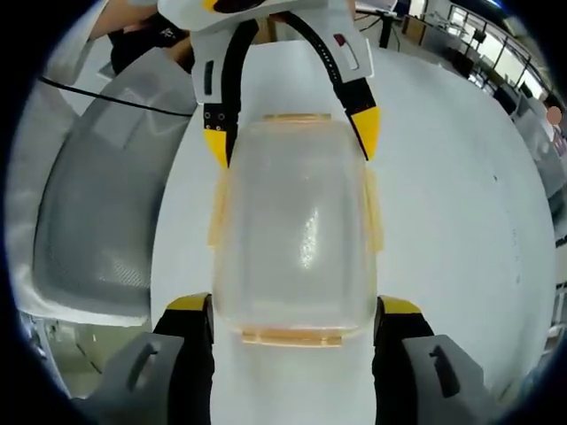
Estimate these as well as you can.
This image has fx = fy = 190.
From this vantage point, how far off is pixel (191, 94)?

11.8 in from the camera.

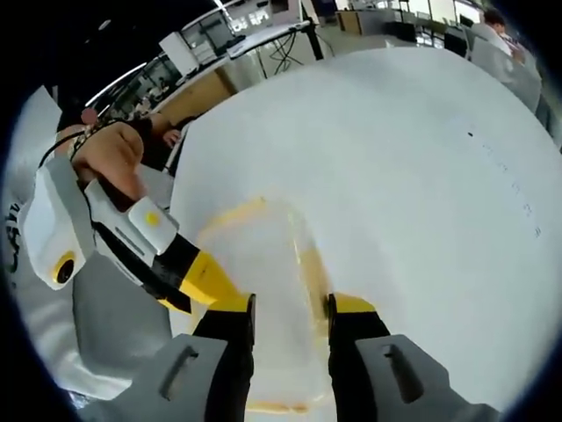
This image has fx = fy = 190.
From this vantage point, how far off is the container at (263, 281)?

8.3 in from the camera.

